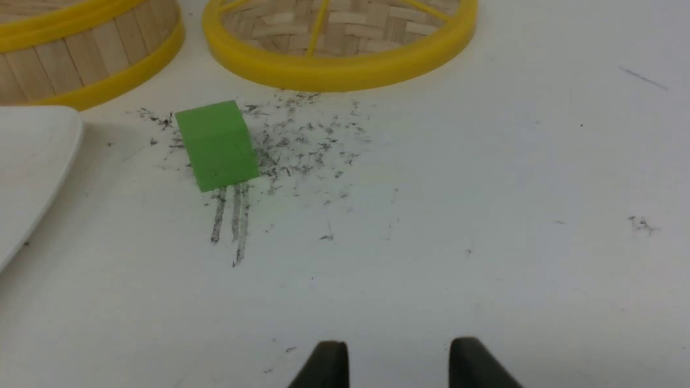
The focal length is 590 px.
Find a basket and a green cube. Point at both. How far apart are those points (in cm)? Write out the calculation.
Basket: at (60, 58), depth ≈ 38.6 cm
Green cube: at (216, 144), depth ≈ 32.5 cm
Difference across the image ≈ 13.4 cm
Depth difference = 38.6 - 32.5 = 6.1 cm
Distance = sqrt(difference across the image^2 + depth difference^2) = sqrt(13.4^2 + 6.1^2) = 14.7 cm
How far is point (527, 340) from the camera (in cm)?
25.5
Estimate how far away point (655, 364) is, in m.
0.244
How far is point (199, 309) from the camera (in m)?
0.277
